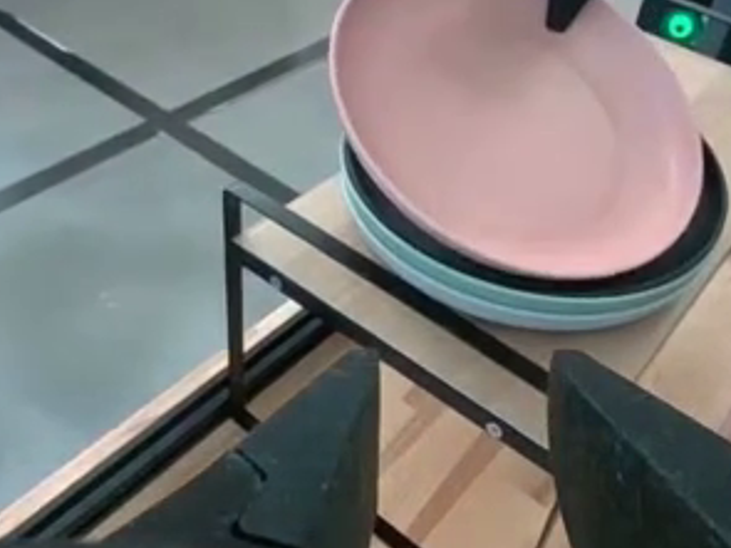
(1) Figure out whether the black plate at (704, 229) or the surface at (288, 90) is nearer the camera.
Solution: The black plate at (704, 229).
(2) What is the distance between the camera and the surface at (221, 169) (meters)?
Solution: 2.129m.
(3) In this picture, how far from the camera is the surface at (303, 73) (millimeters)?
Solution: 2541mm.
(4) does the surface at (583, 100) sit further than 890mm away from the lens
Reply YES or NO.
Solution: NO.
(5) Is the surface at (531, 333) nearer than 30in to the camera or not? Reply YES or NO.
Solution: YES.
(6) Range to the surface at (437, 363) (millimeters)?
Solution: 357mm.
